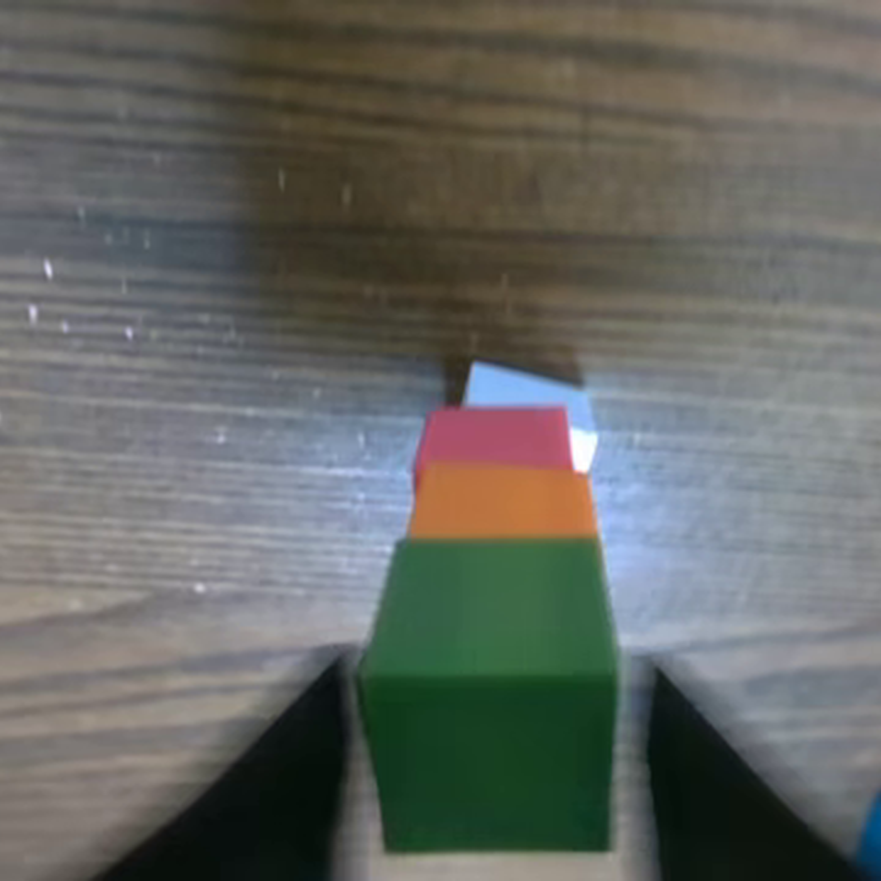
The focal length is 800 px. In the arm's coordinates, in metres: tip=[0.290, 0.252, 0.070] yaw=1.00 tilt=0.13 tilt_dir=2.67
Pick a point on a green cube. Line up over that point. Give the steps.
Green cube: at (490, 661)
Where the gripper would land: (493, 695)
Error right in the image: about 0.000 m
Error up in the image: about 0.014 m
Image right, in the arm's axes = (cos(yaw), sin(yaw)) = (cos(1.00), sin(1.00)) = (0.540, 0.841)
Image up, in the arm's axes = (-sin(yaw), cos(yaw)) = (-0.841, 0.540)
Move = error right * image right + error up * image up = 0.000 * (0.540, 0.841) + 0.014 * (-0.841, 0.540) = (-0.012, 0.008) m
New position = tip + move = (0.290, 0.252) + (-0.012, 0.008) = (0.278, 0.260) m
Length of the move = sqrt((-0.012)^2 + 0.008^2) = 0.014 m
Lined up before the move (within 0.02 m)? 0.014 < 0.02, so yes
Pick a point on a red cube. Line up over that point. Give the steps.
Red cube: at (495, 446)
Where the gripper would land: (493, 695)
Error right in the image: about -0.001 m
Error up in the image: about 0.017 m
Image right, in the arm's axes = (cos(yaw), sin(yaw)) = (cos(1.00), sin(1.00)) = (0.540, 0.841)
Image up, in the arm's axes = (-sin(yaw), cos(yaw)) = (-0.841, 0.540)
Move = error right * image right + error up * image up = -0.001 * (0.540, 0.841) + 0.017 * (-0.841, 0.540) = (-0.015, 0.008) m
New position = tip + move = (0.290, 0.252) + (-0.015, 0.008) = (0.275, 0.260) m
Length of the move = sqrt((-0.015)^2 + 0.008^2) = 0.017 m
Lined up before the move (within 0.02 m)? 0.017 < 0.02, so yes
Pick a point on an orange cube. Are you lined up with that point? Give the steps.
Orange cube: at (500, 502)
Where the gripper would land: (493, 695)
Error right in the image: about 0.000 m
Error up in the image: about 0.017 m
Image right, in the arm's axes = (cos(yaw), sin(yaw)) = (cos(1.00), sin(1.00)) = (0.540, 0.841)
Image up, in the arm's axes = (-sin(yaw), cos(yaw)) = (-0.841, 0.540)
Move = error right * image right + error up * image up = 0.000 * (0.540, 0.841) + 0.017 * (-0.841, 0.540) = (-0.014, 0.009) m
New position = tip + move = (0.290, 0.252) + (-0.014, 0.009) = (0.276, 0.261) m
Length of the move = sqrt((-0.014)^2 + 0.009^2) = 0.017 m
Lined up (within 0.02 m)? 0.017 < 0.02, so yes
